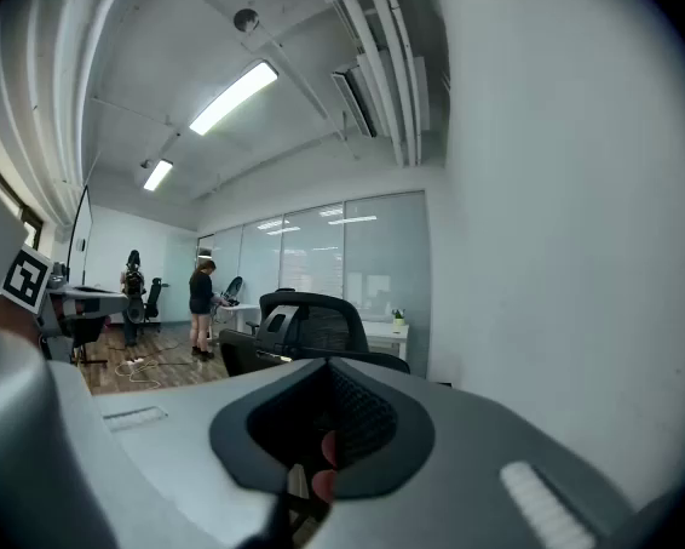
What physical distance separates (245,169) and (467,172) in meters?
3.344

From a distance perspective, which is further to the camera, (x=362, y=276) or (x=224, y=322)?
(x=224, y=322)

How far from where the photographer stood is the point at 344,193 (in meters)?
2.365

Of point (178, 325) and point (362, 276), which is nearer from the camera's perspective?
point (362, 276)

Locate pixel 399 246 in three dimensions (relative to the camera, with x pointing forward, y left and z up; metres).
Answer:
(2.053, -0.661, 0.318)

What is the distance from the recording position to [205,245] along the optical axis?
3.718 metres

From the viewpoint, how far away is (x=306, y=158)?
2.671 metres

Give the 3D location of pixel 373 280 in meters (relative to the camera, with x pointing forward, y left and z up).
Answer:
(2.148, -0.364, -0.071)

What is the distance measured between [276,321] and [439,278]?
6.178 ft

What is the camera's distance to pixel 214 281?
11.180ft

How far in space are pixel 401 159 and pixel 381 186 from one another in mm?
401

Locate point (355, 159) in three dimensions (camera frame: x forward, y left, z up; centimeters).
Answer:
(232.3, -19.4, 161.3)

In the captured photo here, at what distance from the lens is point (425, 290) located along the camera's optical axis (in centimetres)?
190.7

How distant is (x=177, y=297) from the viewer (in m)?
3.379

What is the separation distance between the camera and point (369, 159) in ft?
7.373

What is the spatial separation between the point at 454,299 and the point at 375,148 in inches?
84.96

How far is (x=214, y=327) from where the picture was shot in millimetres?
2818

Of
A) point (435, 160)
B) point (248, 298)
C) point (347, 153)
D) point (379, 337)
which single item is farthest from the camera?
point (248, 298)

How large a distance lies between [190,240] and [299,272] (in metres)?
3.498

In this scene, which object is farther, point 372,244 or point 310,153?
point 310,153

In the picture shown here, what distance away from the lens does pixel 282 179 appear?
9.322ft

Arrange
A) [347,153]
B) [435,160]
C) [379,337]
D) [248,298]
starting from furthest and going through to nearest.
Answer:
[248,298]
[347,153]
[435,160]
[379,337]

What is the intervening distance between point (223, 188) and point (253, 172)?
1.116m
